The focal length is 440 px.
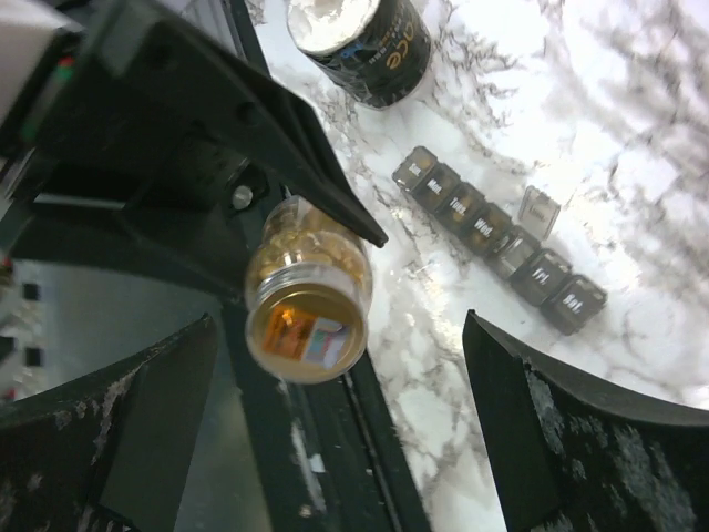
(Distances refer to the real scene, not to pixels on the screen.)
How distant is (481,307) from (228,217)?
316 millimetres

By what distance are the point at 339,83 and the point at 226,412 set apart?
0.36m

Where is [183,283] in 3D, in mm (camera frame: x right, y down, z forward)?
(-73, 6, 181)

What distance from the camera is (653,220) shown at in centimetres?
30.3

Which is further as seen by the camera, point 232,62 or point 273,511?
point 273,511

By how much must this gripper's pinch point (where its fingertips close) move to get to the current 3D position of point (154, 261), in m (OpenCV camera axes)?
(-0.075, -0.023, 0.023)

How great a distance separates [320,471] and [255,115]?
0.34 meters

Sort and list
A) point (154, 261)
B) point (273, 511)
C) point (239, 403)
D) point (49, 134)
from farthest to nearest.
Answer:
point (239, 403) > point (273, 511) > point (154, 261) > point (49, 134)

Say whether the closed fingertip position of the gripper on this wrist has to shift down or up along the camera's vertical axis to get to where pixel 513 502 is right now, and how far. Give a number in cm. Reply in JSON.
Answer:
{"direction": "down", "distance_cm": 3.6}

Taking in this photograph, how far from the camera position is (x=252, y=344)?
0.465 ft

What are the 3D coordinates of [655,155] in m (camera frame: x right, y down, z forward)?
(0.215, -0.081, 0.310)

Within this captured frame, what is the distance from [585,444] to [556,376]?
0.02 metres

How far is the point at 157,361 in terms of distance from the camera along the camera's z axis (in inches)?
4.06

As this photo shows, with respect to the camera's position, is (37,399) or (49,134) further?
(49,134)

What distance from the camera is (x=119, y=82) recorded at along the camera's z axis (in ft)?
0.45

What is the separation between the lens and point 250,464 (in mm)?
437

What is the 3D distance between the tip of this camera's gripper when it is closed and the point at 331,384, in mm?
278

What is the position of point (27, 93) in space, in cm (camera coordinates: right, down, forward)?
(-10.2, -5.4, 13.2)

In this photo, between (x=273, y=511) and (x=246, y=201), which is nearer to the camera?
(x=273, y=511)

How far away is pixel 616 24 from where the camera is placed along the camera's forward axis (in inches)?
13.40

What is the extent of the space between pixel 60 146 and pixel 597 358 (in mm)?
329

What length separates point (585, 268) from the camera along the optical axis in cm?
31.9

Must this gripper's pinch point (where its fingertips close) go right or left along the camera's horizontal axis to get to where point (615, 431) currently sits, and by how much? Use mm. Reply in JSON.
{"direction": "right", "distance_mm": 43}

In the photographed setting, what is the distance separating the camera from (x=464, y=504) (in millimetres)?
330

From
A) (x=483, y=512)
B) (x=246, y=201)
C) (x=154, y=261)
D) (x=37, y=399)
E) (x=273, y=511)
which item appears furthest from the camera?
(x=246, y=201)

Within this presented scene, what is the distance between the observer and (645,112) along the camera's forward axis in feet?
1.05

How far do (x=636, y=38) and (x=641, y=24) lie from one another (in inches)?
0.43
